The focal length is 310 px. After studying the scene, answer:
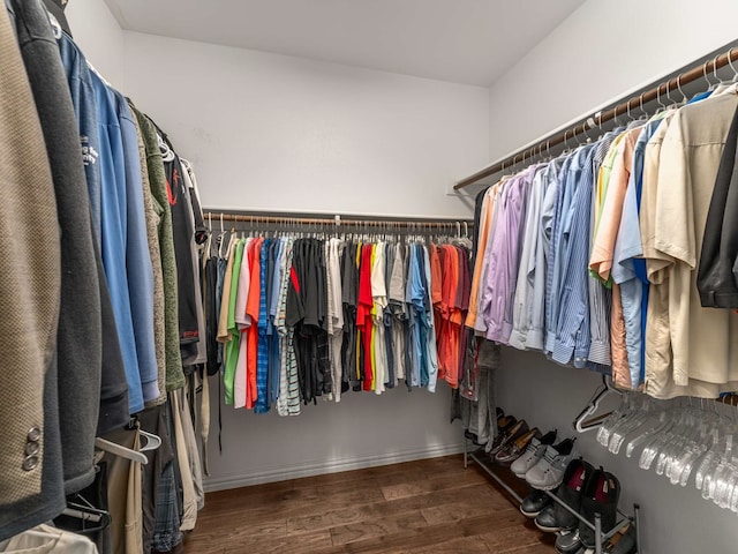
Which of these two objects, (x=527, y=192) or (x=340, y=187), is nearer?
(x=527, y=192)

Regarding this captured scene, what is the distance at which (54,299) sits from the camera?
0.37m

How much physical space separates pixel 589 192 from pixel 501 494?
1.76 m

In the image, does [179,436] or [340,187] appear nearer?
[179,436]

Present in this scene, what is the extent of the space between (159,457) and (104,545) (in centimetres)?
37

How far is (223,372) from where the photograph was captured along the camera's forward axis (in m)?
1.59

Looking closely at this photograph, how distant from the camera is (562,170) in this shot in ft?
3.88

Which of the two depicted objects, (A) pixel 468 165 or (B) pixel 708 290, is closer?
(B) pixel 708 290

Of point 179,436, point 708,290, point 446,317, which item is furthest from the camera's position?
point 446,317

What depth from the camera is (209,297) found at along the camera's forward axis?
1.57 m

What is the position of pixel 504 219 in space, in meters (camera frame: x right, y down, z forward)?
(0.62, -0.26, 1.41)

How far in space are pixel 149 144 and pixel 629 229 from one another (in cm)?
141

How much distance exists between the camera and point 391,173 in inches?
84.9

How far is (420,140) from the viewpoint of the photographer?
2.22 m

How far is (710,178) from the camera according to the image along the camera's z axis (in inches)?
31.9

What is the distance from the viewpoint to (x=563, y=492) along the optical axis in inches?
58.5

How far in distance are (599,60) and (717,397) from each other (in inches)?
63.7

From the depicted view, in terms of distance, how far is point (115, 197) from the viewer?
0.65 meters

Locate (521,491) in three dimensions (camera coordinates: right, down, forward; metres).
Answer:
(0.91, 1.27, 1.83)

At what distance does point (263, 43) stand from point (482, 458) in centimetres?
306

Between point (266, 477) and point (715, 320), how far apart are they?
227cm

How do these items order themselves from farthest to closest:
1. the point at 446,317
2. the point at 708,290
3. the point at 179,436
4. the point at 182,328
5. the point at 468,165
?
1. the point at 468,165
2. the point at 446,317
3. the point at 179,436
4. the point at 182,328
5. the point at 708,290

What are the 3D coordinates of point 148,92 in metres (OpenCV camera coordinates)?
(-1.30, -1.08, 1.81)
